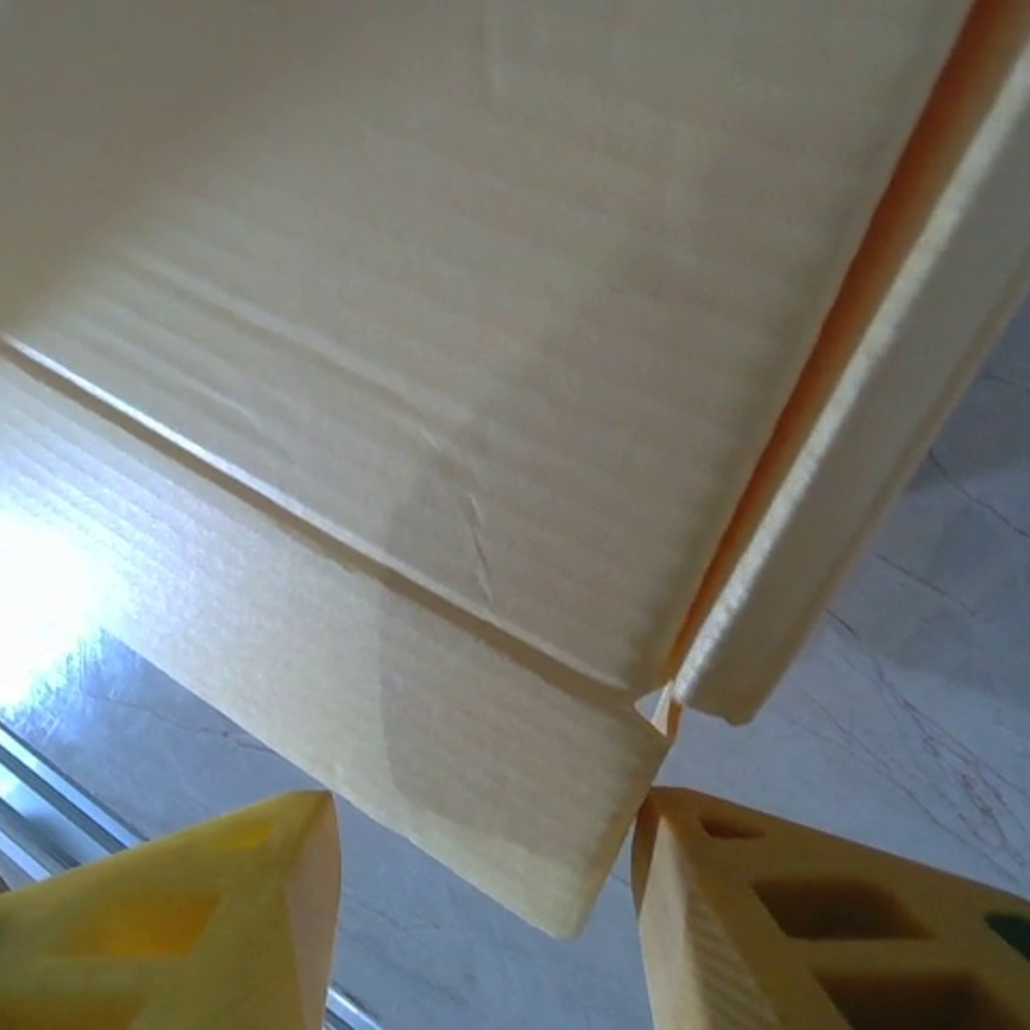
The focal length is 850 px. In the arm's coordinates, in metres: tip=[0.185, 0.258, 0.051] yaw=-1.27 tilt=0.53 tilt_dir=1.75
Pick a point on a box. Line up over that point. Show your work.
Box: pixel (393, 280)
Where the gripper would land: (482, 835)
Offset right in the picture: about -0.008 m
Offset up in the picture: about 0.059 m
Picture right, in the arm's axes = (cos(yaw), sin(yaw)) = (cos(-1.27), sin(-1.27)) = (0.296, -0.955)
Picture up, in the arm's axes = (-sin(yaw), cos(yaw)) = (0.955, 0.296)
Move = offset right * picture right + offset up * picture up = -0.008 * (0.296, -0.955) + 0.059 * (0.955, 0.296) = (0.054, 0.025) m
Target = tip + move = (0.185, 0.258) + (0.054, 0.025) = (0.239, 0.283) m
Length of the move = sqrt(0.054^2 + 0.025^2) = 0.060 m
Already lined up (within 0.02 m)? 0.060 >= 0.02, so no
